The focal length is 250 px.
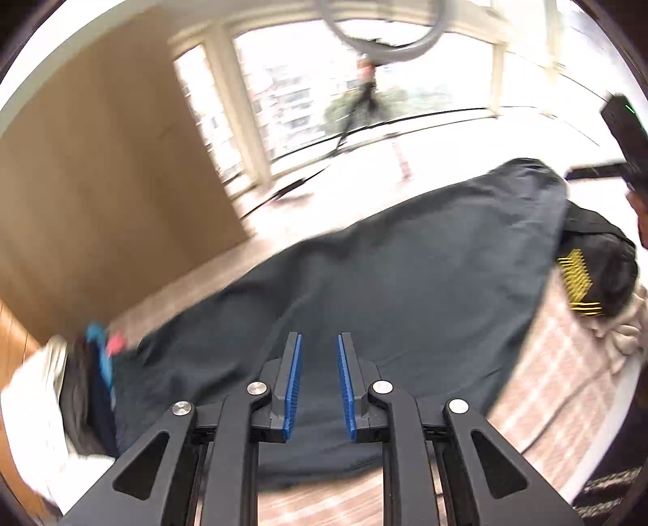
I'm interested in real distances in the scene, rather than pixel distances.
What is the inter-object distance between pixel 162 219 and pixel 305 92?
0.361 metres

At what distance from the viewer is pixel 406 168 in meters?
0.424

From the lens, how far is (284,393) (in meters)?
0.071

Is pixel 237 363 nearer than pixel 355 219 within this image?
Yes

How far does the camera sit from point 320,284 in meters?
0.276

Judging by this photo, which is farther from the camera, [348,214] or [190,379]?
[348,214]

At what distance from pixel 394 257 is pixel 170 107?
0.329m

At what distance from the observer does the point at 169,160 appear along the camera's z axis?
0.239 metres

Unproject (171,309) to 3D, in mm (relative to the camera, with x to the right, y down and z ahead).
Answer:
(-211, 51, 308)

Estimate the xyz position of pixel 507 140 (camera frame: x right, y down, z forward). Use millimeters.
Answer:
(545, -387, 493)

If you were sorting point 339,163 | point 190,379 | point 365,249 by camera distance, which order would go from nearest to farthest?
point 190,379, point 365,249, point 339,163

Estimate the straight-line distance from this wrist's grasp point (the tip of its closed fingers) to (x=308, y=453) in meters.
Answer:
0.135

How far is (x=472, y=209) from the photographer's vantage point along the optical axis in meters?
0.330

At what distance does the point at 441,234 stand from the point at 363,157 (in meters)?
0.248

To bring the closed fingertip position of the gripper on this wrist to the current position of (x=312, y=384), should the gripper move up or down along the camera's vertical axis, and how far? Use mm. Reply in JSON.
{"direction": "down", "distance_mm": 69}

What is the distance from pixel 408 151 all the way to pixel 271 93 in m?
0.302

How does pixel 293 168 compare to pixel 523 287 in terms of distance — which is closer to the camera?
pixel 523 287

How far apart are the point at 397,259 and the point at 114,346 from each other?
431 millimetres

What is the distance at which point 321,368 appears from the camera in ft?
0.743

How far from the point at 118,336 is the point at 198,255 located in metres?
0.195

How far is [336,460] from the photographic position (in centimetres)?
17.6

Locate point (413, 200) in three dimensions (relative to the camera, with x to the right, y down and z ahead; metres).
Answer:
(0.142, -0.110, 0.347)

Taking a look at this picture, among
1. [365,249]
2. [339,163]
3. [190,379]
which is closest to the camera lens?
[190,379]

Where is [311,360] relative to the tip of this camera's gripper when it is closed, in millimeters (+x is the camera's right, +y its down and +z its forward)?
(-8, 49, 101)

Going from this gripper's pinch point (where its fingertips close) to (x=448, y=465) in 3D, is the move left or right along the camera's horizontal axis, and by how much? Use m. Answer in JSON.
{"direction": "right", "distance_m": 0.036}

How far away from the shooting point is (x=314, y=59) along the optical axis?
0.347 metres

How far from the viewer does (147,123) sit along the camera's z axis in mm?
198
